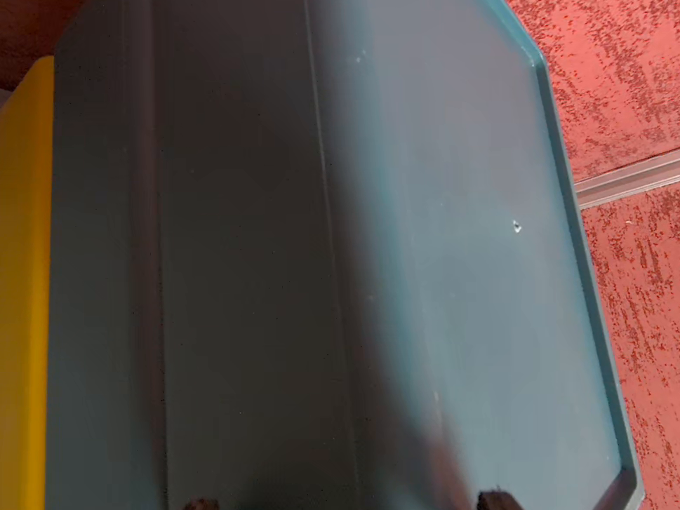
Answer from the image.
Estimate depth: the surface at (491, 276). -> 13.2 cm
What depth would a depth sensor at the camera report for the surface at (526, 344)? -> 14.4 cm
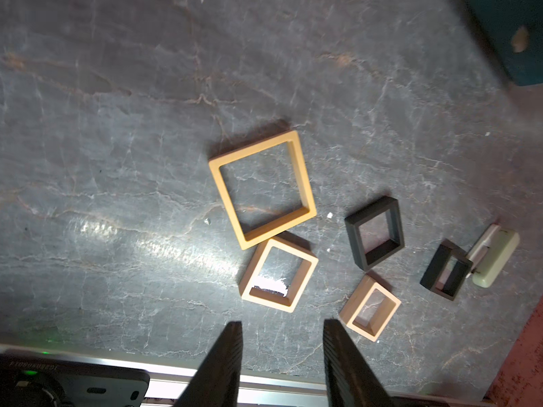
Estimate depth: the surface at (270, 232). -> 23.9 cm
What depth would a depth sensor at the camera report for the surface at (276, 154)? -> 24.2 cm
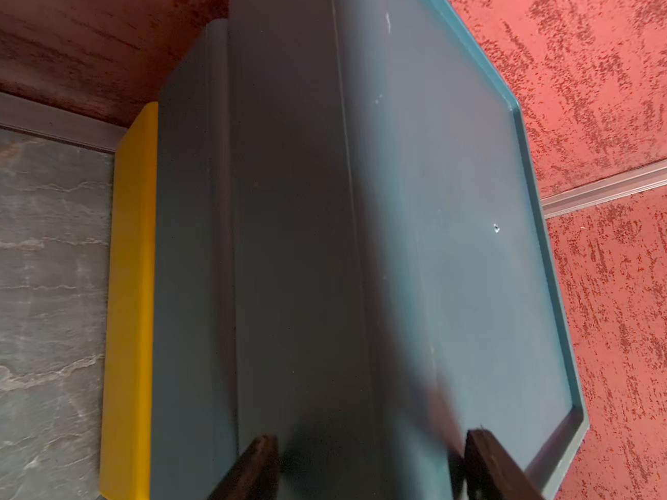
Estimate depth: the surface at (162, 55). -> 23.1 cm
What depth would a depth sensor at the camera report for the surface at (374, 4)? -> 10.4 cm
